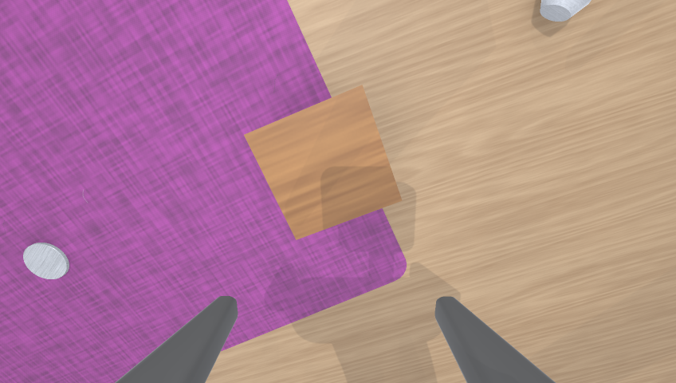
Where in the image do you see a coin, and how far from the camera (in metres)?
(45, 261), 0.158 metres

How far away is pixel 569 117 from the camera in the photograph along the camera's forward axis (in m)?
0.139

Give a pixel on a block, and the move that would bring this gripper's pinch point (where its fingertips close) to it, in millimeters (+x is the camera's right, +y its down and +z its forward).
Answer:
(325, 163), offset (-4, -51, 4)

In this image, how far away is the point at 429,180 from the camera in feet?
0.488

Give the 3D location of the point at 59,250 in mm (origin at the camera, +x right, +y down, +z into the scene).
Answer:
(-163, 35, 157)

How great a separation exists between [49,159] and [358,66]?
0.554 feet

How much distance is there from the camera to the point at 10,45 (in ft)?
0.412

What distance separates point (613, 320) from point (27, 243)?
371 millimetres

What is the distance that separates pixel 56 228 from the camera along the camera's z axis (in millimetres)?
154

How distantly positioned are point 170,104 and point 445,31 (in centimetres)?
13.8

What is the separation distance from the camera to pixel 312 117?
9.4 centimetres

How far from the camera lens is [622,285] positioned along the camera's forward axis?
172 millimetres

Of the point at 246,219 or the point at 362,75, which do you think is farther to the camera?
the point at 246,219

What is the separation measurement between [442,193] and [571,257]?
0.094 meters

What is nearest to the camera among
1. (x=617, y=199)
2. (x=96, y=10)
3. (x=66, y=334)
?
(x=96, y=10)

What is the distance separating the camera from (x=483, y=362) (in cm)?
6.7

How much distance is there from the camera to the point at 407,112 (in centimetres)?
13.7

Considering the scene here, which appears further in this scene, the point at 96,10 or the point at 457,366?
the point at 457,366

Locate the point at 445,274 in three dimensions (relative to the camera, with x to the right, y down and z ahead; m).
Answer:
(0.067, 0.052, 0.167)
